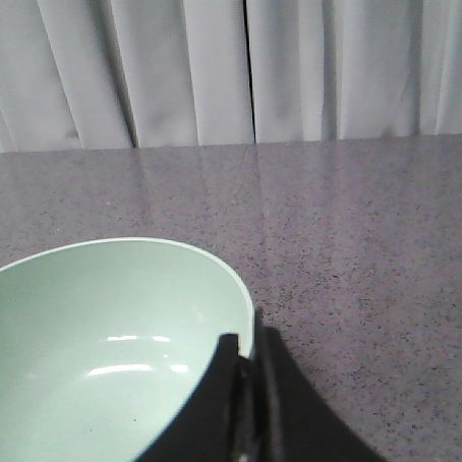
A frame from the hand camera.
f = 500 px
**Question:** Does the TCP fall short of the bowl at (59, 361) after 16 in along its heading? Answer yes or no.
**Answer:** No.

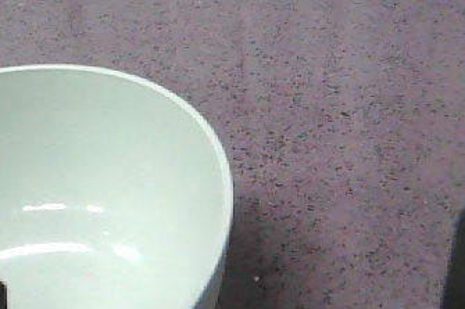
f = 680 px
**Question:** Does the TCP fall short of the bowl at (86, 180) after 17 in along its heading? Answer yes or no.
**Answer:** No.

